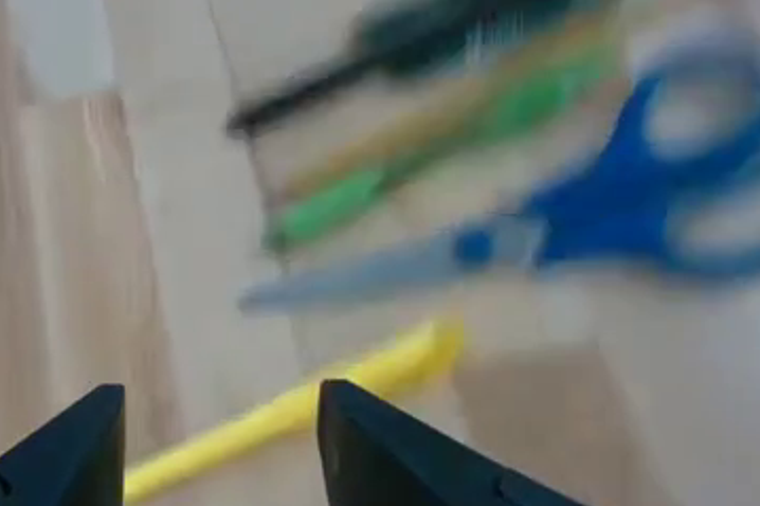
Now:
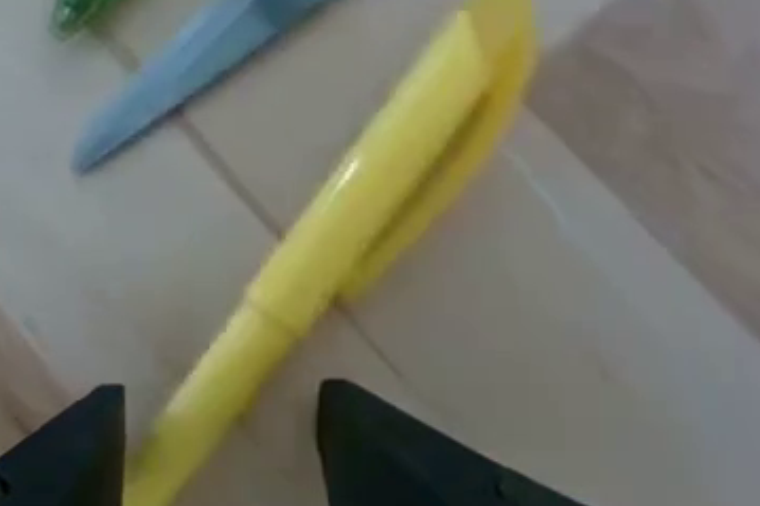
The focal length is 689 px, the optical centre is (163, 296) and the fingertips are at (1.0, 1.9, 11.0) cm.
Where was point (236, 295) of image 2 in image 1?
[272, 398]
